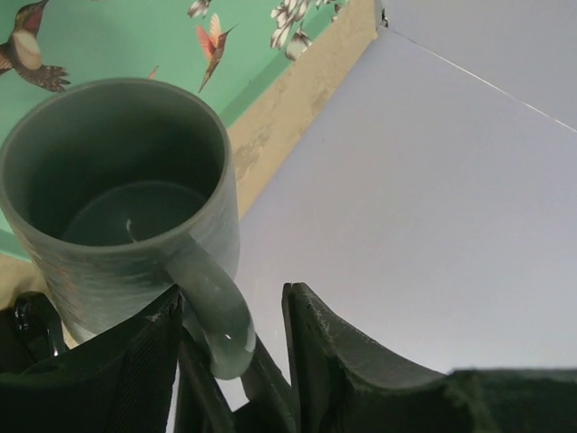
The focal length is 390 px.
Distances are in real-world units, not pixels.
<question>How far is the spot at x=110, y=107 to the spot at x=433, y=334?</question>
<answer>Around 63.7 cm</answer>
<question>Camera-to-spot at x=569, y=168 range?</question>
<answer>Around 63.4 cm</answer>
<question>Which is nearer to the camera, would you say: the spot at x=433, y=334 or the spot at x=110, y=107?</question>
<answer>The spot at x=110, y=107</answer>
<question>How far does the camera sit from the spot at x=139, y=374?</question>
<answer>Around 8.1 cm</answer>
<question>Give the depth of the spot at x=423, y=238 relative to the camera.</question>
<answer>Around 67.4 cm</answer>
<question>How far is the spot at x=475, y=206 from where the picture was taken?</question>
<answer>Around 65.9 cm</answer>
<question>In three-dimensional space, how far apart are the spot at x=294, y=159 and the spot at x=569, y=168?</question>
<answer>Around 44.0 cm</answer>
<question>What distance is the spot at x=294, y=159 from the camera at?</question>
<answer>Around 73.8 cm</answer>
